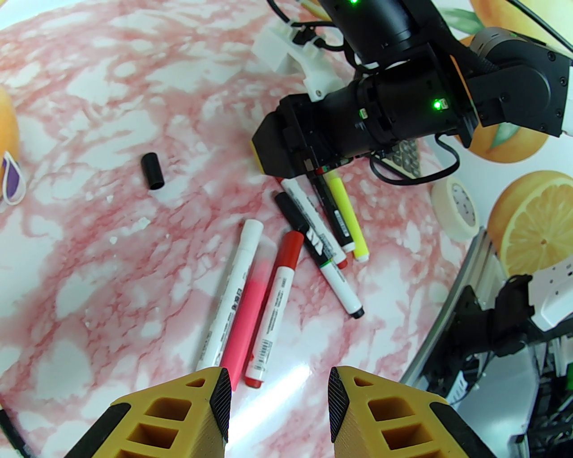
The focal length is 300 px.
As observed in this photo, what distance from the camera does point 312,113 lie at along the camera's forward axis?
22.1 cm

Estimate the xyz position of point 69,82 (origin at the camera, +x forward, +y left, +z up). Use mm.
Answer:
(234, 227, 160)

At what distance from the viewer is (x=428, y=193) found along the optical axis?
1.519 feet

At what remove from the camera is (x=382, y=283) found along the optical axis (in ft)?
1.086

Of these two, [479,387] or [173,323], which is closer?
[173,323]

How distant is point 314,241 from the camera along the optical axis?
11.32 inches

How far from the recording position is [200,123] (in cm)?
29.4

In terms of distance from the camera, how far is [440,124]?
0.546ft

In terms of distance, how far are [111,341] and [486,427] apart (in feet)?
1.960

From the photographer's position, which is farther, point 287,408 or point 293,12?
point 293,12

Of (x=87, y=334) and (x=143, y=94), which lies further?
(x=143, y=94)

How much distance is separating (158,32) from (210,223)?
0.956 ft

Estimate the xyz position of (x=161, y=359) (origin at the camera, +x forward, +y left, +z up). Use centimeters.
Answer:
(19.8, 8.6, -9.6)

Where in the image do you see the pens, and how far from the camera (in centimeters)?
(274,300), 24.5 centimeters

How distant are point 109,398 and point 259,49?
31.4cm

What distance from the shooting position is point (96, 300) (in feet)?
0.622

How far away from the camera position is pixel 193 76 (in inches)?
12.44

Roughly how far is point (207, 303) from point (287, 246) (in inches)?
3.53

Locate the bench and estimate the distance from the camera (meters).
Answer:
(88, 268), 0.195 meters
